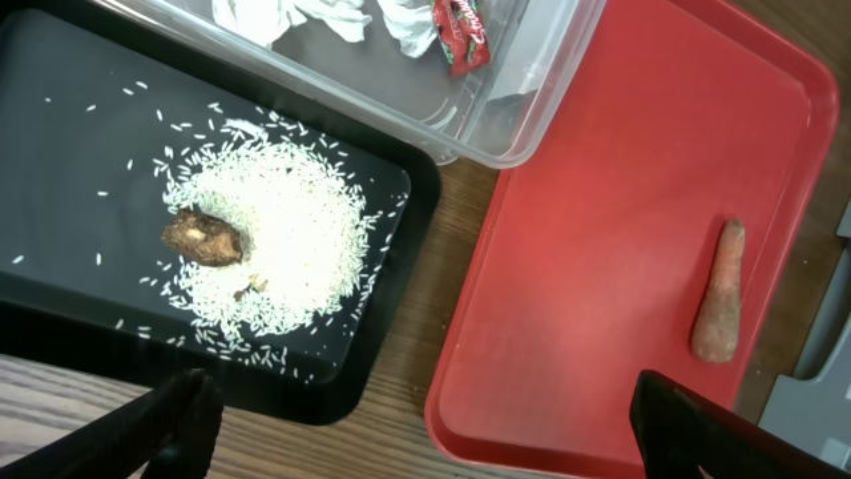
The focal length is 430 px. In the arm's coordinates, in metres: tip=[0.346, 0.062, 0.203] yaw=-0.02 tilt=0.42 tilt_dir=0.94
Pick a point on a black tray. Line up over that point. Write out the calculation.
Black tray: at (69, 147)
Where the gripper would land: (347, 255)
Offset right in the image ≈ -0.159 m
Offset up in the image ≈ 0.068 m
Image right, in the arm's axes = (cos(yaw), sin(yaw)) = (cos(-0.02), sin(-0.02)) = (1.000, -0.020)
Image up, in the arm's axes = (-sin(yaw), cos(yaw)) = (0.020, 1.000)
Move = offset right × image right + offset up × image up = -0.159 × (1.000, -0.020) + 0.068 × (0.020, 1.000) = (-0.158, 0.071) m
New position = tip + move = (0.346, 0.062) + (-0.158, 0.071) = (0.188, 0.133) m
Distance to move = √((-0.158)² + 0.071²) = 0.173 m
Lined up to begin with (within 0.02 m)? 0.173 ≥ 0.02, so no
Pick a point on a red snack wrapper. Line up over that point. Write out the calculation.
Red snack wrapper: at (459, 21)
Where the gripper would land: (347, 255)
Offset right in the image ≈ 0.066 m
Offset up in the image ≈ 0.148 m
Image right, in the arm's axes = (cos(yaw), sin(yaw)) = (cos(-0.02), sin(-0.02)) = (1.000, -0.020)
Image up, in the arm's axes = (-sin(yaw), cos(yaw)) = (0.020, 1.000)
Move = offset right × image right + offset up × image up = 0.066 × (1.000, -0.020) + 0.148 × (0.020, 1.000) = (0.069, 0.147) m
New position = tip + move = (0.346, 0.062) + (0.069, 0.147) = (0.415, 0.209) m
Distance to move = √(0.069² + 0.147²) = 0.162 m
Lined up to begin with (within 0.02 m)? 0.162 ≥ 0.02, so no
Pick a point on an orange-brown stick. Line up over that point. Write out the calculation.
Orange-brown stick: at (713, 337)
Where the gripper would land: (347, 255)
Offset right in the image ≈ 0.310 m
Offset up in the image ≈ -0.078 m
Image right, in the arm's axes = (cos(yaw), sin(yaw)) = (cos(-0.02), sin(-0.02)) = (1.000, -0.020)
Image up, in the arm's axes = (-sin(yaw), cos(yaw)) = (0.020, 1.000)
Move = offset right × image right + offset up × image up = 0.310 × (1.000, -0.020) + (-0.078) × (0.020, 1.000) = (0.308, -0.084) m
New position = tip + move = (0.346, 0.062) + (0.308, -0.084) = (0.654, -0.022) m
Distance to move = √(0.308² + (-0.084)²) = 0.319 m
Lined up to begin with (within 0.02 m)? 0.319 ≥ 0.02, so no
